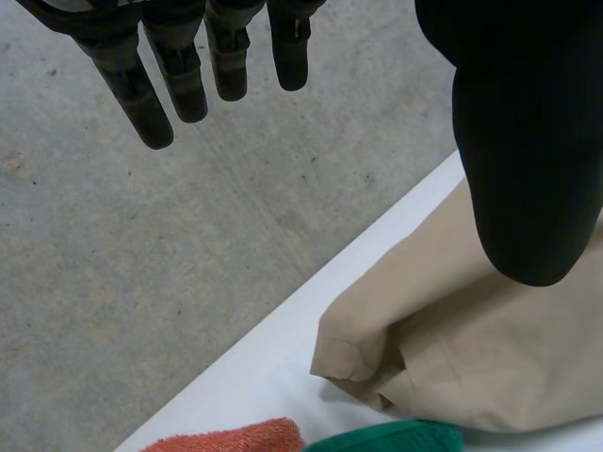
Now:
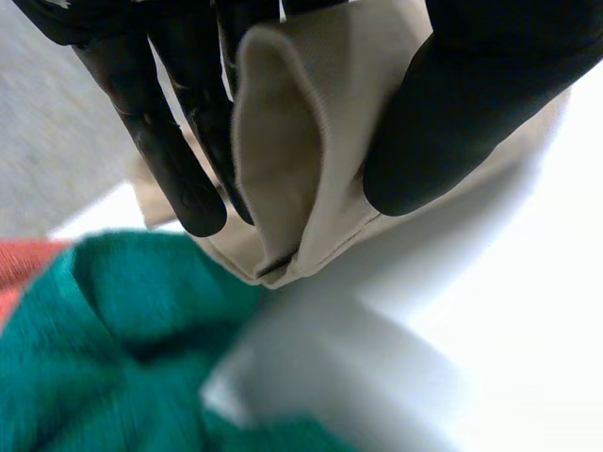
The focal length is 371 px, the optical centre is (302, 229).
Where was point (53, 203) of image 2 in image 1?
[194, 352]
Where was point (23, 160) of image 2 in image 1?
[172, 314]
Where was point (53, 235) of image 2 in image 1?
[194, 386]
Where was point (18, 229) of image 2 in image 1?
[164, 380]
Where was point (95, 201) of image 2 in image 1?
[230, 346]
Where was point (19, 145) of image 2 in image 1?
[170, 301]
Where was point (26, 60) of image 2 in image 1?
[181, 229]
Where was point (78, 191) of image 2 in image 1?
[216, 339]
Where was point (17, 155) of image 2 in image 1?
[168, 311]
